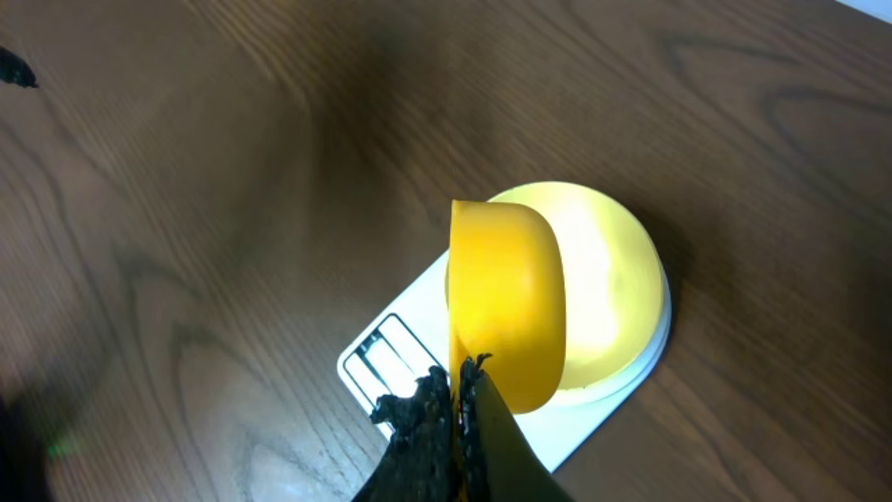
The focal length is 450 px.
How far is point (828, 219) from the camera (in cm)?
30.9
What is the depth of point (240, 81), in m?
0.461
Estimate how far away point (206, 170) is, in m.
0.433
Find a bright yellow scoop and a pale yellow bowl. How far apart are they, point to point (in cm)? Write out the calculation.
Bright yellow scoop: pixel (506, 272), depth: about 11.4 cm
Pale yellow bowl: pixel (608, 251), depth: about 27.3 cm
Difference in the image plane: about 8.4 cm
Depth difference = 27.3 - 11.4 = 15.9 cm
Straight-line distance = sqrt(difference in the image plane^2 + depth difference^2) = sqrt(8.4^2 + 15.9^2) = 18.0 cm
